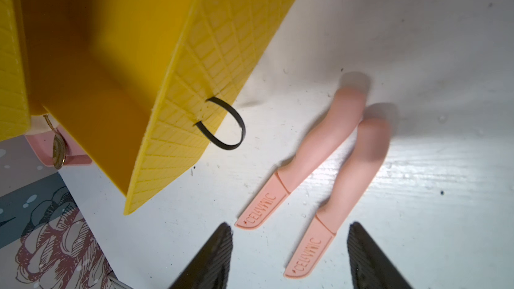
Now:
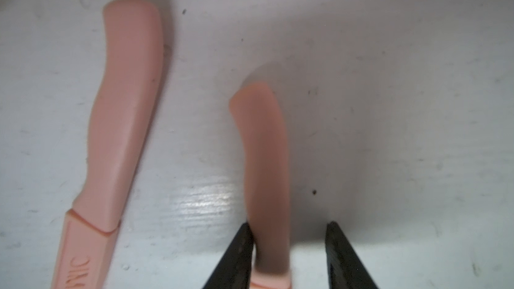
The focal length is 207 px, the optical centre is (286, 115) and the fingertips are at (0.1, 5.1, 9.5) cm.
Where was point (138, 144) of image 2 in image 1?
[327, 156]
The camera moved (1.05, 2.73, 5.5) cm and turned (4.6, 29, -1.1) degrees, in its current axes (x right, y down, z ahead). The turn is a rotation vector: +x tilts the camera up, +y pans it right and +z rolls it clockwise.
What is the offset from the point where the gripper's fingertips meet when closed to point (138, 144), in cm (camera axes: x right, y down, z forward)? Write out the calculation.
In image 1: (327, 156)
Lens distortion: small
Without the rotation = (327, 156) rotated by (-4.6, -29, 1.1) degrees = (218, 175)
Parallax in x = 218 - 138 = 80 px
Pixels from centre = 218 - 286 = -68 px
Depth = (focal length · move right - pixels from centre · move ahead) / parallax = (207 · 1.05 - (-68) · 5.5) / 80 = (217.35 - (-374)) / 80 = 591.35 / 80 = 7.4 cm
Right of the camera = (x - centre x) · depth / focal length = (138 - 286) · 7.4 / 207 = -5.3 cm
Down from the camera = (y - centre y) · depth / focal length = (144 - 115) · 7.4 / 207 = 1.0 cm
Offset = (right, down, depth) - fingertips = (-5.3, 1.0, 7.4) - (0.1, 5.1, 9.5) = (-5.4, -4.1, -2.1) cm
Between the fingers? no
